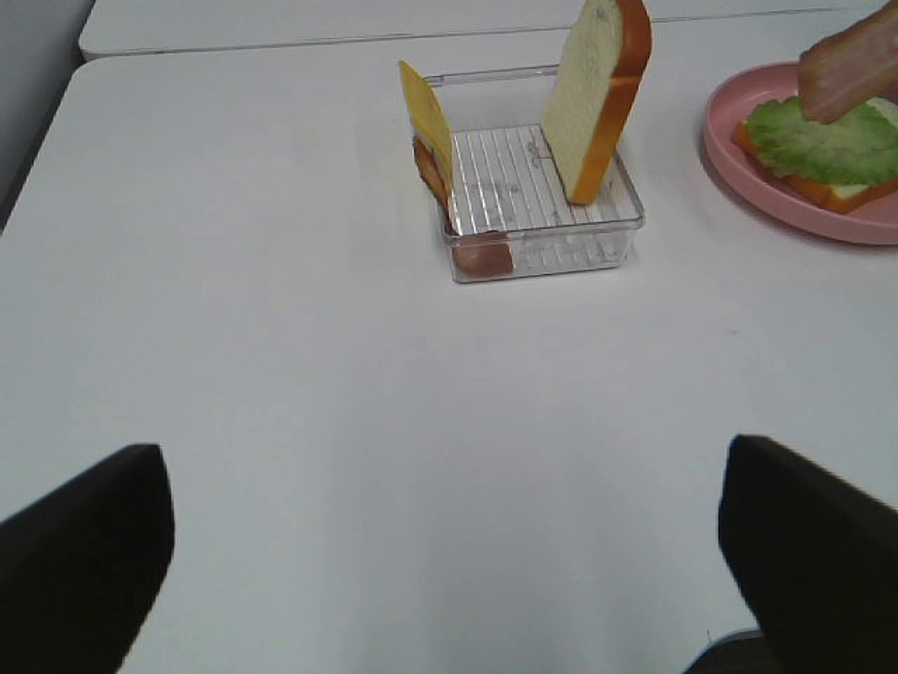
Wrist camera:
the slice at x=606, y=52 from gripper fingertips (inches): 16.2
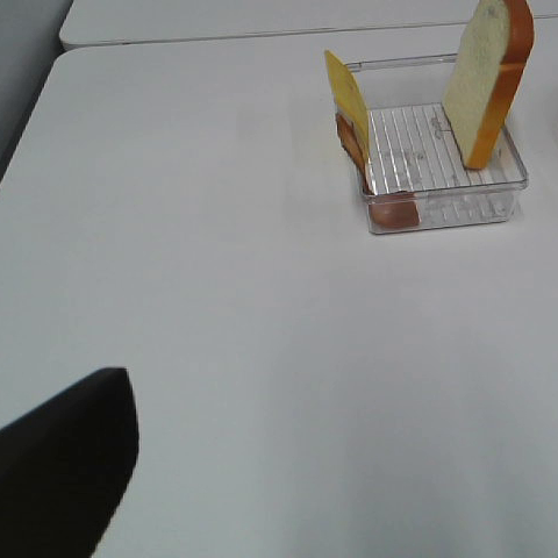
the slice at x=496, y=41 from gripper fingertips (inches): 16.3
